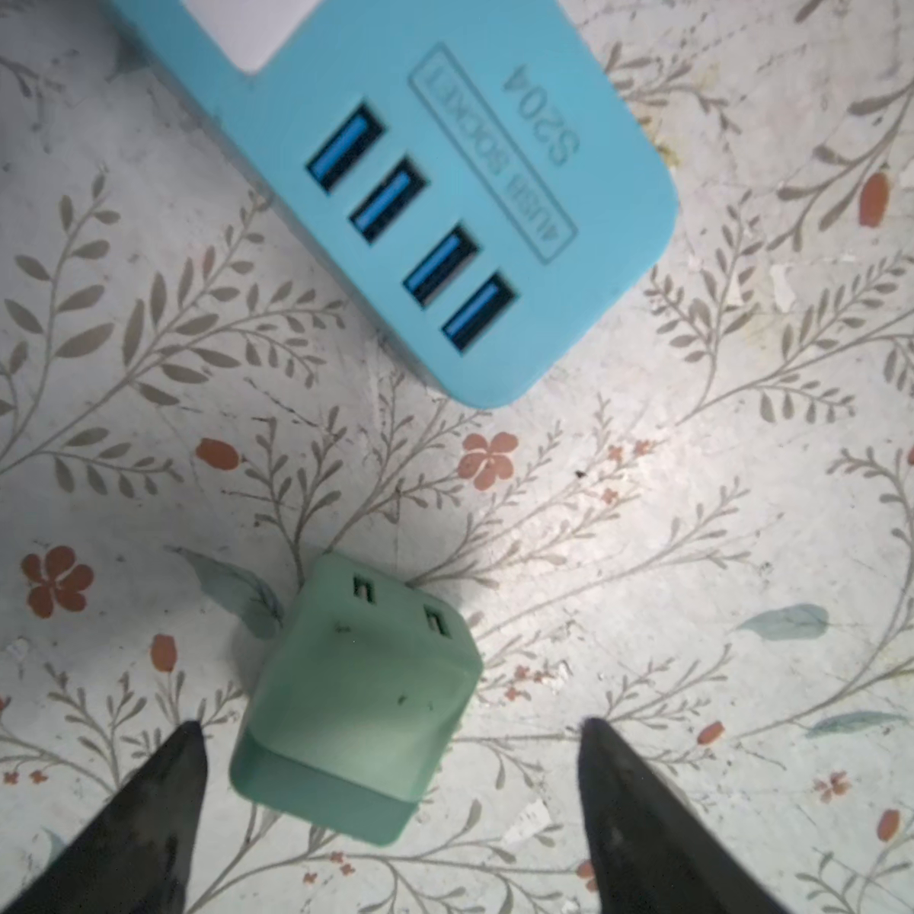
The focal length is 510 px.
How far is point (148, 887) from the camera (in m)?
0.076
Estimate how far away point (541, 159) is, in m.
0.080
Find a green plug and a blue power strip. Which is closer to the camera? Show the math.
Green plug: pixel (354, 695), depth ≈ 10.4 cm
Blue power strip: pixel (449, 199), depth ≈ 8.1 cm
Comparison: 8.1 < 10.4
Answer: blue power strip
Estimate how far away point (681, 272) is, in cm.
11.6
